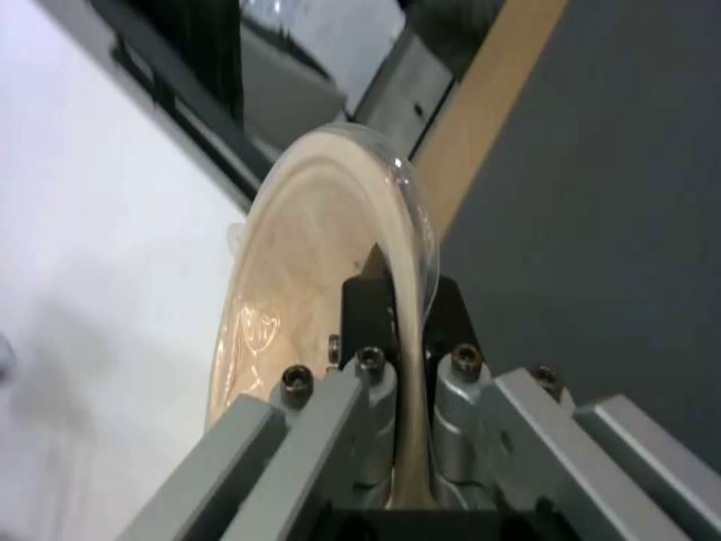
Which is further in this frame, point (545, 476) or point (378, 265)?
point (378, 265)

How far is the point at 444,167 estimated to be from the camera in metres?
0.555

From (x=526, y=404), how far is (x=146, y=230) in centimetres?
64.5

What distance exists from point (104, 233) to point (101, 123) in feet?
0.420

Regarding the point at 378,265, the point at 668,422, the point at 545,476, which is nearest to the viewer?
the point at 545,476

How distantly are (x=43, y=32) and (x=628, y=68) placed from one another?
0.738 m

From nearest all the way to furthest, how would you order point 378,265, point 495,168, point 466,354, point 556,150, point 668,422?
1. point 466,354
2. point 378,265
3. point 668,422
4. point 556,150
5. point 495,168

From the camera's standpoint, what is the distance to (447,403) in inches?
3.78

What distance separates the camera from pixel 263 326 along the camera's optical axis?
19.3 cm

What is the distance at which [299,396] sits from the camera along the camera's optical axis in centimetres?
9.4

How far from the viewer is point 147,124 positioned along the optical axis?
23.01 inches

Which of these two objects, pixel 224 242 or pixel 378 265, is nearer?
pixel 378 265

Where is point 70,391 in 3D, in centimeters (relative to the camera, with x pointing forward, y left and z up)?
(57.1, 45.6, -14.1)

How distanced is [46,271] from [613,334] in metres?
0.716

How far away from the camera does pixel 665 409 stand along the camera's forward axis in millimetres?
163

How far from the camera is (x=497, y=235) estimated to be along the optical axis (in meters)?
0.337

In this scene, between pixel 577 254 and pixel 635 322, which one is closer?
pixel 635 322

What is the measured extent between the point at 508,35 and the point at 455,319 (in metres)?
0.587

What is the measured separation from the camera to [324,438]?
0.075 meters

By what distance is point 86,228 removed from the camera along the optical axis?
568 mm

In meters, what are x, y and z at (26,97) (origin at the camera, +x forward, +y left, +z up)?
(0.532, 0.489, 0.193)

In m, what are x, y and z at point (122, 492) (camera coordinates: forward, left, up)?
(0.594, 0.391, -0.272)

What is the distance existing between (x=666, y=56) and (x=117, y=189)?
2.254 ft
